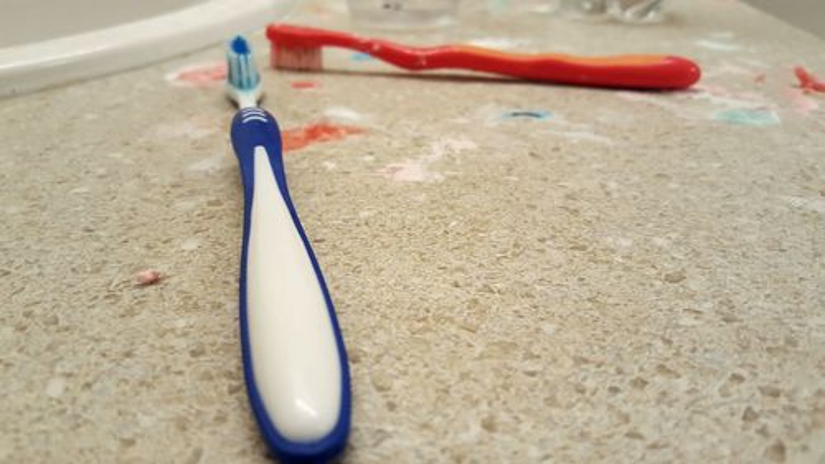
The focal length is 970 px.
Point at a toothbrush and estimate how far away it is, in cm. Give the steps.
Location: (487, 61)
Opposite edges: (269, 38), (698, 78)
Span in pixels = sqrt((698 - 269)^2 + (78 - 38)^2) = 431 px
Physical span ≈ 15.9 cm
Depth = focal length * physical span / span in pixels = 970 * 15.9 / 431 = 35.8 cm
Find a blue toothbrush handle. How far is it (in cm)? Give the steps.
Location: (284, 309)
Opposite edges: (251, 108), (311, 461)
Span in pixels = sqrt((311 - 251)^2 + (461 - 108)^2) = 358 px
Physical span ≈ 7.4 cm
Depth = focal length * physical span / span in pixels = 970 * 7.4 / 358 = 20.1 cm
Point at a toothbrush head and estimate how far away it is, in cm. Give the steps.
Location: (243, 73)
Opposite edges: (236, 37), (248, 106)
Span in pixels = sqrt((248 - 236)^2 + (106 - 37)^2) = 70 px
Physical span ≈ 2.5 cm
Depth = focal length * physical span / span in pixels = 970 * 2.5 / 70 = 34.6 cm
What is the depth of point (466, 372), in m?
0.209
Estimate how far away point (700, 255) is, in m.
0.244
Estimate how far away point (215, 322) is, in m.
0.221
